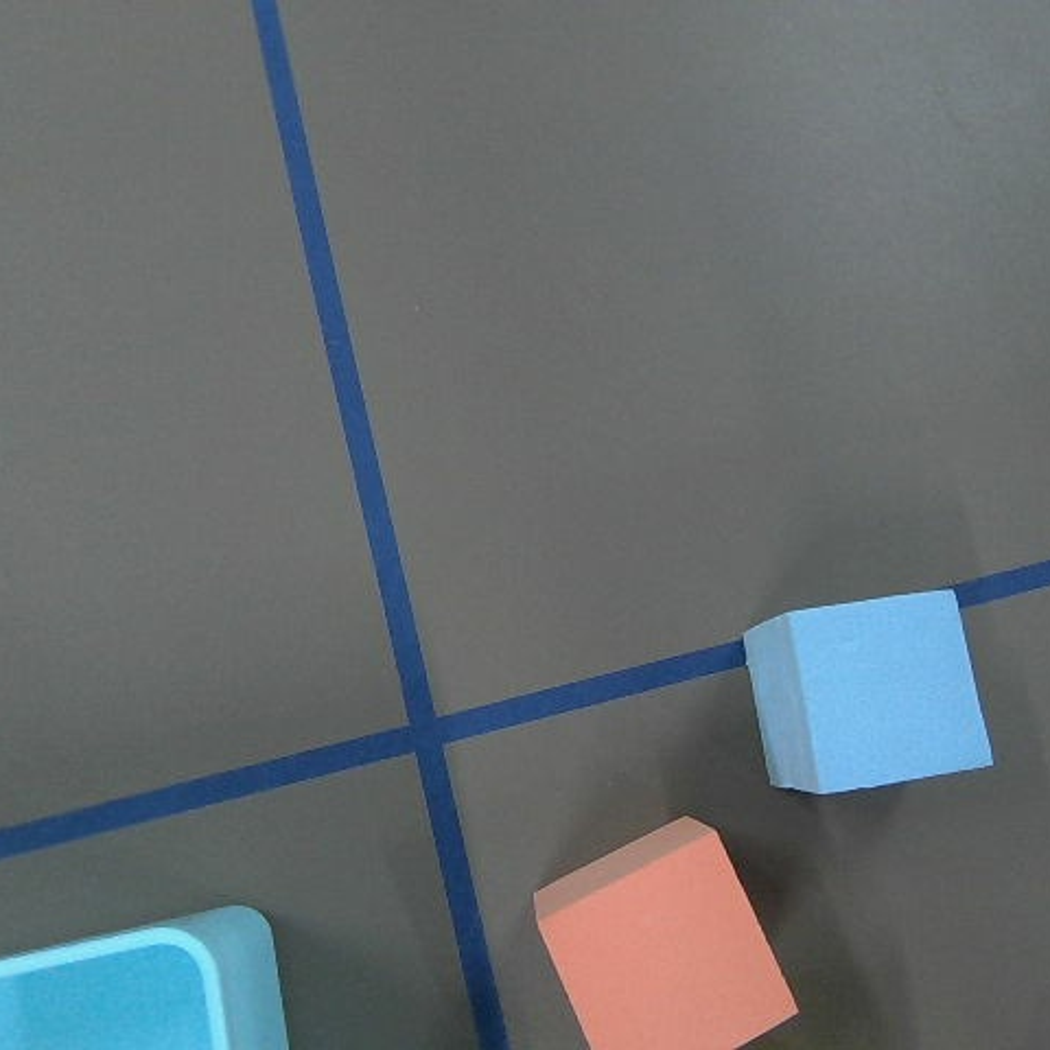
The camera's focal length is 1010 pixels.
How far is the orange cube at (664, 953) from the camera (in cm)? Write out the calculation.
Real size ≈ 6.3 cm
Endpoints: (568, 997), (755, 912)
Size in pixels = √((755 − 568)² + (997 − 912)²) = 205 px
Depth = focal length × real size ÷ size in pixels = 1010 × 6.3 ÷ 205 = 31.0 cm
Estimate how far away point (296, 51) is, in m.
0.419
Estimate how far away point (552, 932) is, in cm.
31.1
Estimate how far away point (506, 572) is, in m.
0.388
